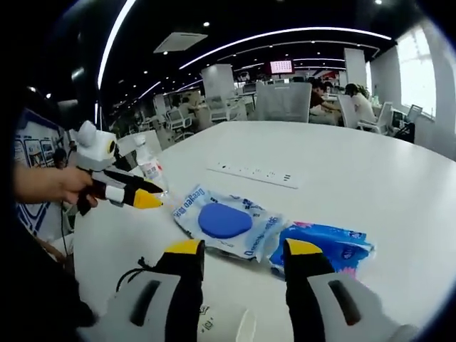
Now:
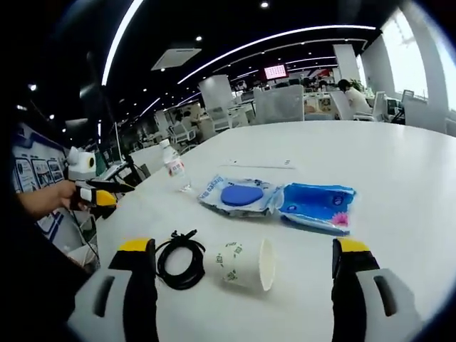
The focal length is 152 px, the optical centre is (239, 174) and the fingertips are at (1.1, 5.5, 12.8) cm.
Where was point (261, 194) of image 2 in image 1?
[249, 225]
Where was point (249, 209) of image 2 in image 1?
[231, 249]
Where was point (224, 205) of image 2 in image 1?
[201, 233]
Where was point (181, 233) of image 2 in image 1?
[148, 262]
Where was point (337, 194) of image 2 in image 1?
[348, 247]
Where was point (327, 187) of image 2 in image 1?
[336, 235]
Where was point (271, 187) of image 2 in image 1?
[263, 216]
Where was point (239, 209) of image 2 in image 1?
[219, 246]
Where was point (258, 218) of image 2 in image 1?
[241, 261]
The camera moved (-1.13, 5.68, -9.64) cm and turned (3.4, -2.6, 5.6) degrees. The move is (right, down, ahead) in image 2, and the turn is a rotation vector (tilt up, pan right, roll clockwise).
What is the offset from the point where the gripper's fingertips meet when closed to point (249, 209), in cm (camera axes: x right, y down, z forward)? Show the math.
In image 1: (231, 249)
Lens distortion: too large to triangulate
Depth ≈ 30.3 cm
Right of the camera ≈ 1.9 cm
Down from the camera ≈ 7.1 cm
Offset = (right, down, depth) − fingertips = (1.9, 7.1, 30.3) − (1.1, 5.5, 12.8) = (0.8, 1.6, 17.5) cm
Between the fingers? no
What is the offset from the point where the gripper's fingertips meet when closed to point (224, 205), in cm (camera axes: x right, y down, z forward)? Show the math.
In image 1: (201, 233)
Lens distortion: too large to triangulate
Depth ≈ 34.9 cm
Right of the camera ≈ -3.7 cm
Down from the camera ≈ 7.3 cm
Offset = (right, down, depth) − fingertips = (-3.7, 7.3, 34.9) − (1.1, 5.5, 12.8) = (-4.8, 1.8, 22.1) cm
Between the fingers? no
